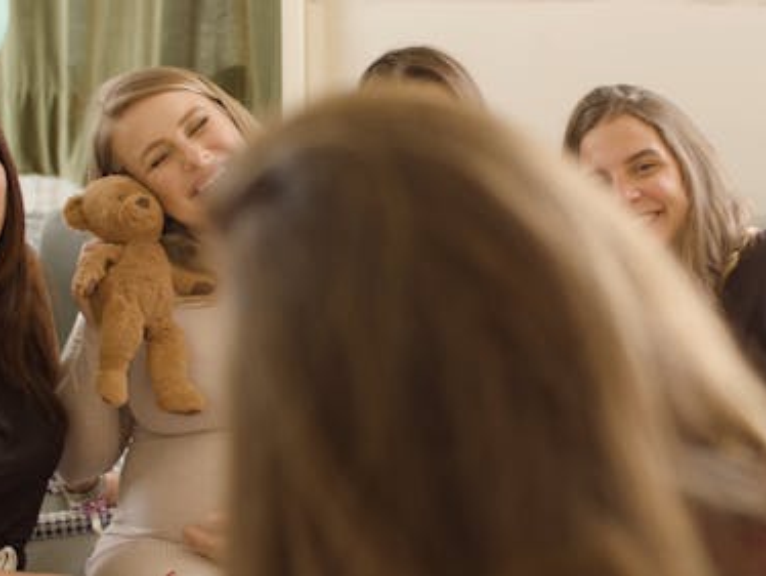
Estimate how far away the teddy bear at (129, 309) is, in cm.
178.7
